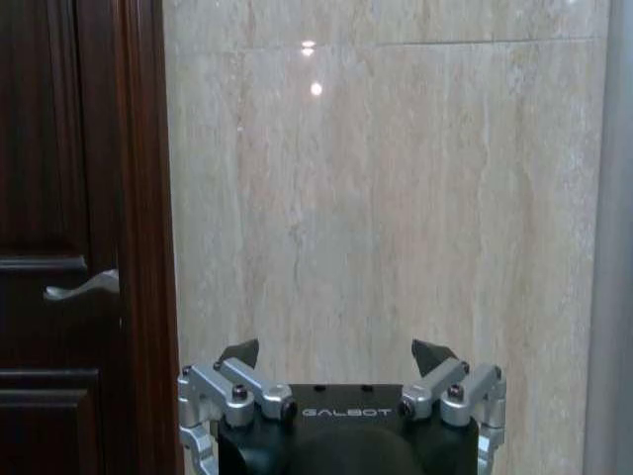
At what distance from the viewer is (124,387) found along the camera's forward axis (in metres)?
0.505

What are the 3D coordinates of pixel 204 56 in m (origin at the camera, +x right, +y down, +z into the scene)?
(-0.136, -0.159, 0.377)

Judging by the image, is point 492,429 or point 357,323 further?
point 357,323

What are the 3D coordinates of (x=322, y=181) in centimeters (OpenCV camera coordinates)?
(0.3, -5.0, 38.0)

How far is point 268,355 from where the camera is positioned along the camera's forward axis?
398 mm

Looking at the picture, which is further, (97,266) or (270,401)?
(97,266)

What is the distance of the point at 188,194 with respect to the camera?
388 millimetres

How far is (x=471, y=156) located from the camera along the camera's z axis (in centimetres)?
37.2

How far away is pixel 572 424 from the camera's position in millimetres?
388

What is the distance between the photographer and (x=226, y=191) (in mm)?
386

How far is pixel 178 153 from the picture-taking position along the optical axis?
0.385 m

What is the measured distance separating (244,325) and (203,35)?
0.262 metres

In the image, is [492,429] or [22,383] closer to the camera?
[492,429]

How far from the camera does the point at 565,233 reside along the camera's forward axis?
374mm

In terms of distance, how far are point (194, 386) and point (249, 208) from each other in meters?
0.255

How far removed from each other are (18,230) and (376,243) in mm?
550

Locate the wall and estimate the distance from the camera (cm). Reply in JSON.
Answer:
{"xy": [396, 199], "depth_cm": 37.8}

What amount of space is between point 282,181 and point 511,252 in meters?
0.278
